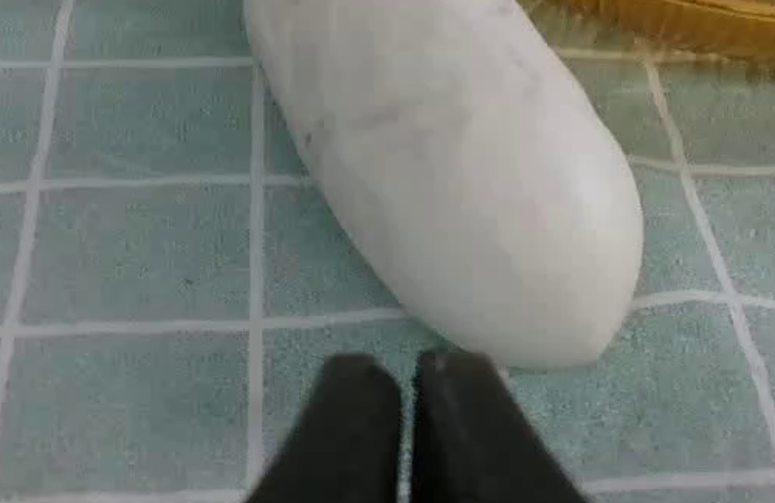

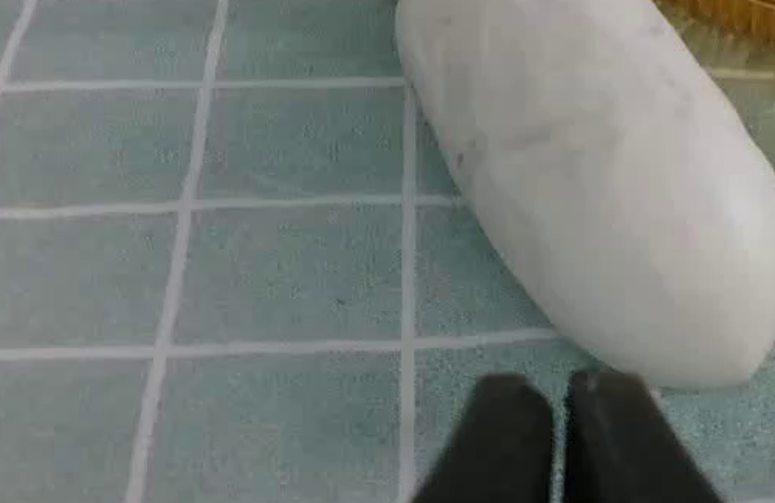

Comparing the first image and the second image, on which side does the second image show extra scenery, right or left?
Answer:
left
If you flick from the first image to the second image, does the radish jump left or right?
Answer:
right
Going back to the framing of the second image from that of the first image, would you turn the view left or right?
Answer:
left
